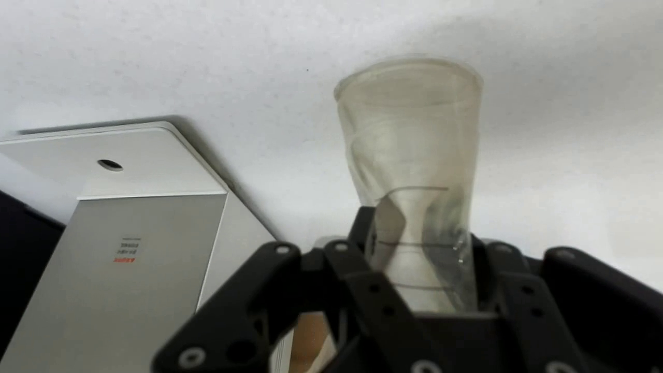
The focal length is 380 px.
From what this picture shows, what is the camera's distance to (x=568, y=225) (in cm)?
41.3

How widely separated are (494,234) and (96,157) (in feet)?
1.39

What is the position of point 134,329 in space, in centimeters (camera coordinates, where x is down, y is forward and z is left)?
(11.8, 32.1, 16.7)

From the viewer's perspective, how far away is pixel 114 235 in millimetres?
378

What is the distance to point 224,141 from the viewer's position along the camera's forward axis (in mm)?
333

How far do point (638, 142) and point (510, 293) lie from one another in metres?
0.28

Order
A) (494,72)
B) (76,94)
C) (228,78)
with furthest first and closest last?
1. (76,94)
2. (228,78)
3. (494,72)

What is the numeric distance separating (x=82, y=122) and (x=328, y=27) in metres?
0.24

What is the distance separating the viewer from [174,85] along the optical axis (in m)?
0.28

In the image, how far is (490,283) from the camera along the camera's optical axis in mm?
114

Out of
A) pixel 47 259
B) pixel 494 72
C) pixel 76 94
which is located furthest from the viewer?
pixel 47 259

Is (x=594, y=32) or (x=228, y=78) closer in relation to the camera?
(x=594, y=32)

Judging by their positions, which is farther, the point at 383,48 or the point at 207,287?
the point at 207,287

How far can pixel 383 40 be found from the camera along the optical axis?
9.00 inches

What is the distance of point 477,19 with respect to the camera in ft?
0.69

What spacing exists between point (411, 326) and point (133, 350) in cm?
30.9

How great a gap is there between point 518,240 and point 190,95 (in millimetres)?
392

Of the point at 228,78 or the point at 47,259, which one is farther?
the point at 47,259

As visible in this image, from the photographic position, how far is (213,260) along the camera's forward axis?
1.106 ft

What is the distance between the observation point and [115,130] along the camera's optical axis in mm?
298

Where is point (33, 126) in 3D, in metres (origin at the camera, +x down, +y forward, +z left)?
(-0.056, 0.340, 0.268)

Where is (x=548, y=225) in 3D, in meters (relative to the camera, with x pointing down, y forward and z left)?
(0.040, 0.417, -0.236)

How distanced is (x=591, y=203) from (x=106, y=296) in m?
0.46
